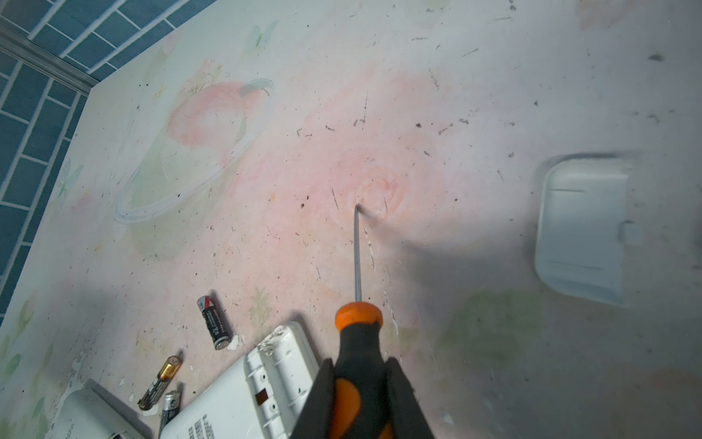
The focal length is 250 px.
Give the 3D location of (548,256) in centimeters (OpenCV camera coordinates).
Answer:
(8.7, 1.1, 11.2)

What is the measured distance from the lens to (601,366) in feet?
0.317

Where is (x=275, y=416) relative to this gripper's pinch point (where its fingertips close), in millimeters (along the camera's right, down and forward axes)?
(-44, 45, 40)

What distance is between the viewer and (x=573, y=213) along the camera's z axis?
0.112 metres

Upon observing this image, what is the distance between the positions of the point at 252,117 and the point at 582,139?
251 mm

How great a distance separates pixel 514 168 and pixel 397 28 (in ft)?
0.449

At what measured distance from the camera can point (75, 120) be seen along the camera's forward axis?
1.814ft

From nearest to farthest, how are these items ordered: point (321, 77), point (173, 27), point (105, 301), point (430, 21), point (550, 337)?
point (550, 337), point (430, 21), point (321, 77), point (105, 301), point (173, 27)

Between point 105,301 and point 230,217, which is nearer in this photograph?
point 230,217

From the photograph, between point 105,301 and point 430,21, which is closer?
point 430,21

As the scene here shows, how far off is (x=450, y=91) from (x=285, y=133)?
0.135 metres

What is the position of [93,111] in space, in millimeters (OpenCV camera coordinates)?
(-510, -214, 478)

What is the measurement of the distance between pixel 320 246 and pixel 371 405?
108mm

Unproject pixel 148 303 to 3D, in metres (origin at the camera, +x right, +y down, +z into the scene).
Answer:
(-0.204, 0.067, 0.241)

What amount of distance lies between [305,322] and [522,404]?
0.385 ft

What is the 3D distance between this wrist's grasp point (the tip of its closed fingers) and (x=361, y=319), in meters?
0.018

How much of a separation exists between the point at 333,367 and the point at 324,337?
0.210 ft

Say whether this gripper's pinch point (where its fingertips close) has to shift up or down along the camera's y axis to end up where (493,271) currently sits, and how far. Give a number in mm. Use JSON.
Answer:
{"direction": "up", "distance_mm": 31}

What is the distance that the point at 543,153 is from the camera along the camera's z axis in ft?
0.406

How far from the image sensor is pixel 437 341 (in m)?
0.124

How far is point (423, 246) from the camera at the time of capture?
5.43 inches

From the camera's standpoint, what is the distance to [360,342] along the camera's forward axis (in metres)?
0.088

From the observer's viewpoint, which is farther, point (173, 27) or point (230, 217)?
point (173, 27)

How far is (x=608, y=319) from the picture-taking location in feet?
0.324

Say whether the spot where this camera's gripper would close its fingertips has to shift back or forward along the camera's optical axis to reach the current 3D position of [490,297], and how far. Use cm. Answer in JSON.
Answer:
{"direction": "forward", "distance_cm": 2.4}

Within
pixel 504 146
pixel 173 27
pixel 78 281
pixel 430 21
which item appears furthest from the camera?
pixel 173 27

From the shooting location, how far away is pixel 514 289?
11.5 cm
